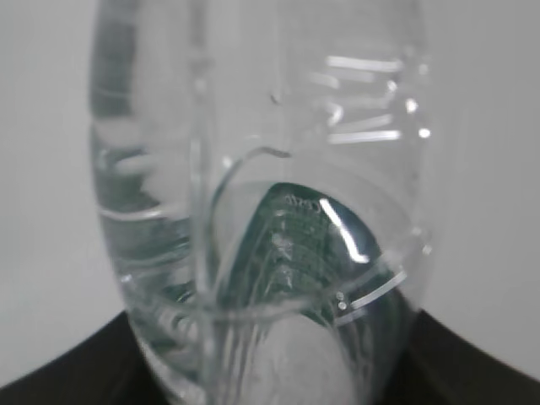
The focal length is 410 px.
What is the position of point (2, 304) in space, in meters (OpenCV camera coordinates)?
(-0.169, 0.074, 0.263)

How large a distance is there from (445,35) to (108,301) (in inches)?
14.42

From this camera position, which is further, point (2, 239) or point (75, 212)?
point (75, 212)

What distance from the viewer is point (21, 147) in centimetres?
26.6

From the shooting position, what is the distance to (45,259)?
296 mm

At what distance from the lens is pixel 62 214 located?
1.015ft

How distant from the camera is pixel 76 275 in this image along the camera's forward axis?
1.090 feet

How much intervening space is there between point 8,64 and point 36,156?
0.199ft

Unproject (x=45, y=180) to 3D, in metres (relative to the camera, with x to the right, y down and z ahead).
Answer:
(-0.157, -0.005, 0.289)

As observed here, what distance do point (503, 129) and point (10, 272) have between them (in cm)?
35.8

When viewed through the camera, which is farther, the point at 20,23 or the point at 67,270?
the point at 67,270

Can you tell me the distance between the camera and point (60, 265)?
312 mm

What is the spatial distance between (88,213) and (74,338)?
0.10 metres

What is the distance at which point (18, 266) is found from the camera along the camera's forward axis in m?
0.27

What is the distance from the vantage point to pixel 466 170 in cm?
31.5

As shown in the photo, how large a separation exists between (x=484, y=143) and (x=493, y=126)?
15mm

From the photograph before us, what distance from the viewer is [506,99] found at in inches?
12.41

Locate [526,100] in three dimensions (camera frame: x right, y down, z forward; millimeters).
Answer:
(190, -64, 311)

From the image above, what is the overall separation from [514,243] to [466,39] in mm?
158

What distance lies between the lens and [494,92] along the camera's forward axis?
12.52 inches

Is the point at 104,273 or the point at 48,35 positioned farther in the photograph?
the point at 104,273
